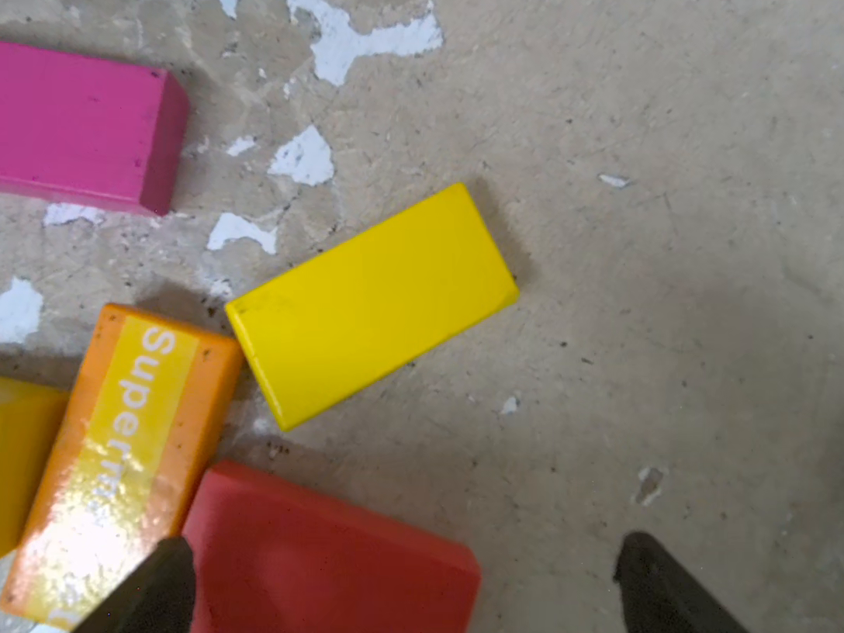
Judging by the image, which way, down or up, should the yellow bar at pixel [375, 306] go to reach the orange bar at pixel [128, 451]? down
Assuming the camera doesn't move, which way should the orange bar at pixel [128, 451] be pushed sideways so it sits in the horizontal centre of the image? right
Assuming the yellow bar at pixel [375, 306] stays put, should the red bar at pixel [330, 573] be carried down or up in the picture to reach it? up
Lateral alignment with the red bar at pixel [330, 573]: which direction should the gripper move? left
The yellow bar at pixel [375, 306] stays where it is. Does the orange bar at pixel [128, 451] need to be moved left or right to reach it? right
